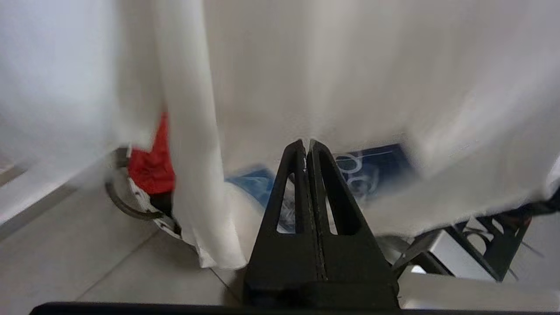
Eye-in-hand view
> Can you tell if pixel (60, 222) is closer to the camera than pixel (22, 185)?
no
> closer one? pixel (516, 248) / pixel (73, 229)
pixel (516, 248)
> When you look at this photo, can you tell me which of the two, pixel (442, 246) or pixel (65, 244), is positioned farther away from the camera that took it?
pixel (65, 244)
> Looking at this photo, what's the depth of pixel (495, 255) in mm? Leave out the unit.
526
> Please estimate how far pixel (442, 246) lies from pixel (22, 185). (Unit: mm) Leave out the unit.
898
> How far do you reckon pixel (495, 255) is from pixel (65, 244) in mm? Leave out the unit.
1019
